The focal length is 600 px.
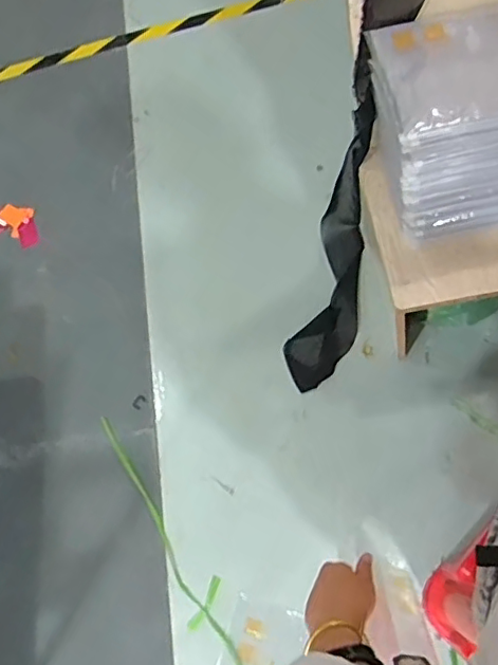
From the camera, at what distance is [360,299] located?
126.9 cm

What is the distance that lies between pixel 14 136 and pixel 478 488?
1395 mm

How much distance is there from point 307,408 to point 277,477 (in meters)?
0.143

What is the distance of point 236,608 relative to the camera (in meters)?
1.147

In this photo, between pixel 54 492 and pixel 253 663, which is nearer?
pixel 253 663

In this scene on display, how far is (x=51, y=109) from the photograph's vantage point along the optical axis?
62.76 inches

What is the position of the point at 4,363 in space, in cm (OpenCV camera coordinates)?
(-54.4, 6.5, 140.4)

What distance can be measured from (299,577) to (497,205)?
0.753 meters

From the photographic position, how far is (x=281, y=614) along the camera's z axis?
1128 millimetres

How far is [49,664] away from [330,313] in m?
0.857

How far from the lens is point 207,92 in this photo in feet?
5.444

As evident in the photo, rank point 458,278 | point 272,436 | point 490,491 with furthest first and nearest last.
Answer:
point 272,436 > point 490,491 > point 458,278

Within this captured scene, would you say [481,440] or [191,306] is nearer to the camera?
[481,440]

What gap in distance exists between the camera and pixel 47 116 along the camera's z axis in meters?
1.597

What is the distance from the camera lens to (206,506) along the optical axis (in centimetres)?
121.2

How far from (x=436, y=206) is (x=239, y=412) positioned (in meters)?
0.595

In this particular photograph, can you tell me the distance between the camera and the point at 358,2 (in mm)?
726

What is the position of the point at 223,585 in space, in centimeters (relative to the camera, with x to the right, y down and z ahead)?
(-4.4, 46.9, 116.6)

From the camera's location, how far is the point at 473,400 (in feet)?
3.781

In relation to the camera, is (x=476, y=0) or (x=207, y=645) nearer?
(x=476, y=0)

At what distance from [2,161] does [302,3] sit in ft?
2.842

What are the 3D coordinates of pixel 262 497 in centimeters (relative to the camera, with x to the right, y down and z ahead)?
(3.0, 31.7, 119.0)

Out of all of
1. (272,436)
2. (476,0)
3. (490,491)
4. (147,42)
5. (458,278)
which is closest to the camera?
(476,0)
